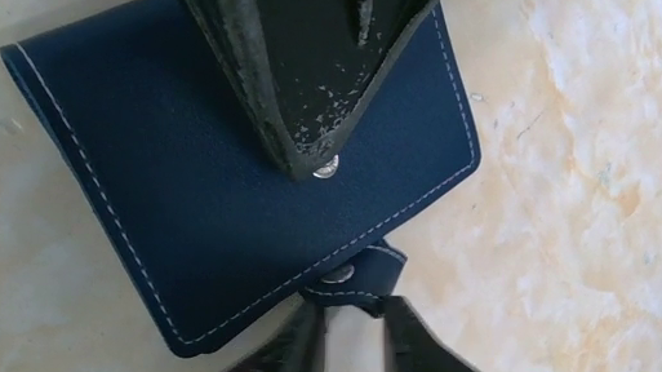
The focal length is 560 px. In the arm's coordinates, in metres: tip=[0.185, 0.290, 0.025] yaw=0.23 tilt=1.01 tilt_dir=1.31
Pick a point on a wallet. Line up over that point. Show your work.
Wallet: at (231, 235)
Where the gripper would land: (355, 304)
Gap right in the picture ≈ -0.036 m
Gap up in the picture ≈ 0.019 m
Picture right, in the arm's axes = (cos(yaw), sin(yaw)) = (cos(0.23), sin(0.23)) = (0.974, 0.228)
Picture up, in the arm's axes = (-sin(yaw), cos(yaw)) = (-0.228, 0.974)
Move = gap right × picture right + gap up × picture up = -0.036 × (0.974, 0.228) + 0.019 × (-0.228, 0.974) = (-0.039, 0.010) m
Goal = tip + move = (0.185, 0.290) + (-0.039, 0.010) = (0.146, 0.300) m
Distance to move = √((-0.039)² + 0.010²) = 0.040 m
Lined up before the move (within 0.02 m)? 0.040 ≥ 0.02, so no
